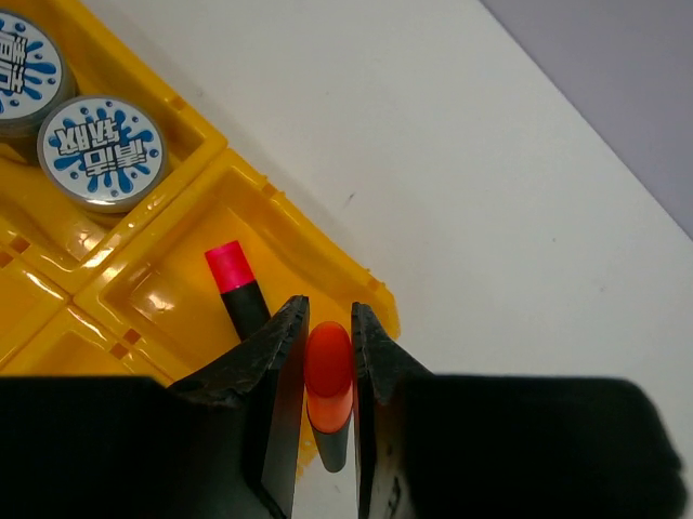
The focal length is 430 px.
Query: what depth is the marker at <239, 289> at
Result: Around 300 mm.
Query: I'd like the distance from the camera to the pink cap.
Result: Around 300 mm.
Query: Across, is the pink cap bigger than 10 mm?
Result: Yes.
